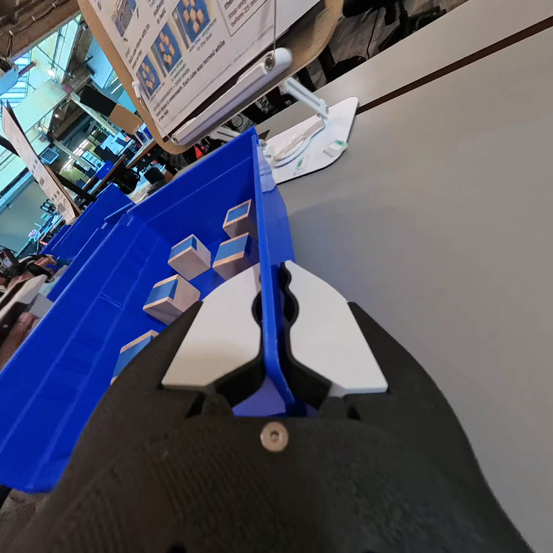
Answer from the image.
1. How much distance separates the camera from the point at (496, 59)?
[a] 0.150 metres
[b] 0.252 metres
b
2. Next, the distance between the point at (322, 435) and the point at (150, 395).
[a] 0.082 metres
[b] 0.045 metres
b
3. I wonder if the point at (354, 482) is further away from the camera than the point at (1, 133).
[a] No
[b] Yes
a
